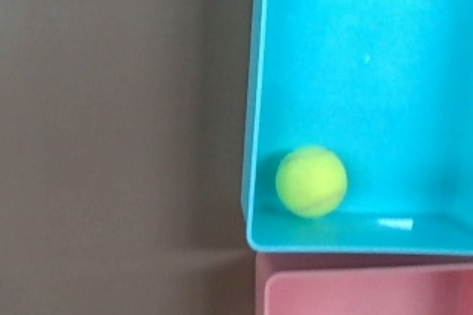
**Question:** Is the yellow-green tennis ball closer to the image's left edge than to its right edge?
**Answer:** no

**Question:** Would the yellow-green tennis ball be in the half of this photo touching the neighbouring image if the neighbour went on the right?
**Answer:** yes

